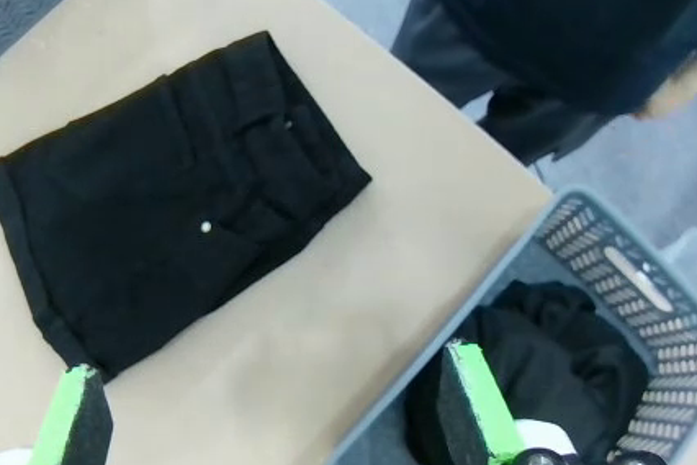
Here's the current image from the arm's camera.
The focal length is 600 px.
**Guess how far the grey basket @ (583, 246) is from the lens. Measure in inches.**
19.2

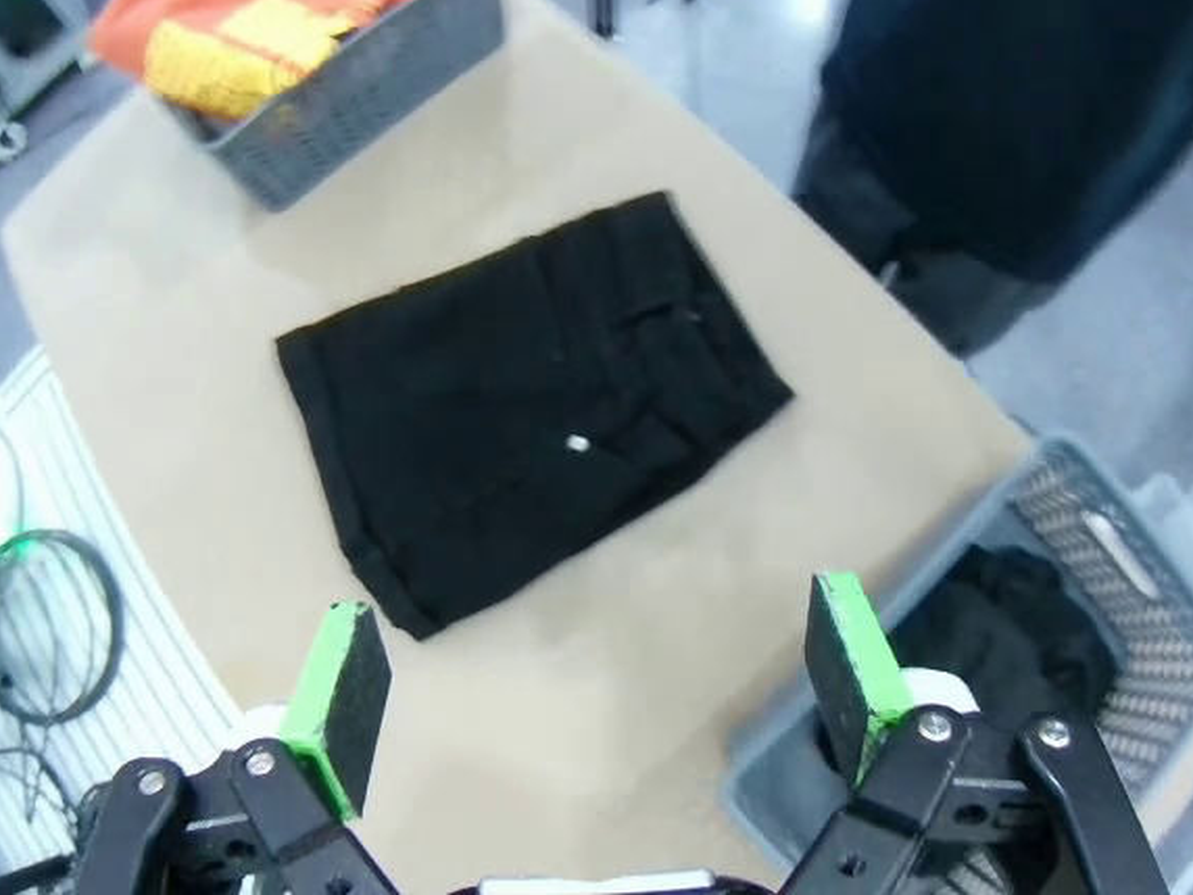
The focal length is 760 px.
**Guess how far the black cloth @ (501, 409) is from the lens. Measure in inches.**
20.4

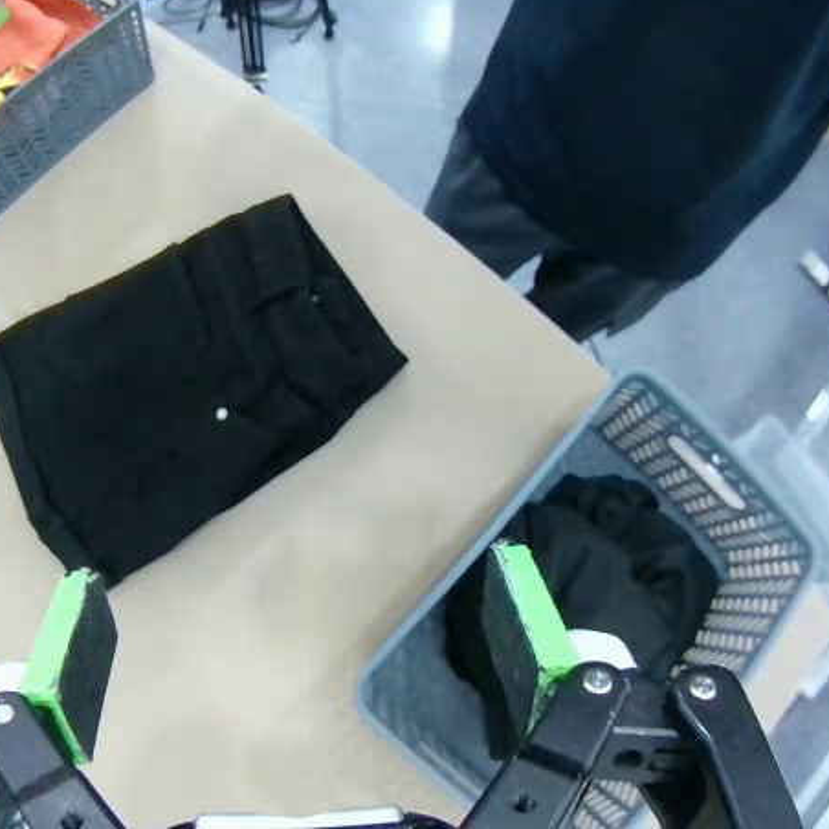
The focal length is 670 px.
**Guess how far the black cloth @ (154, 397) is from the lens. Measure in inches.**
20.7

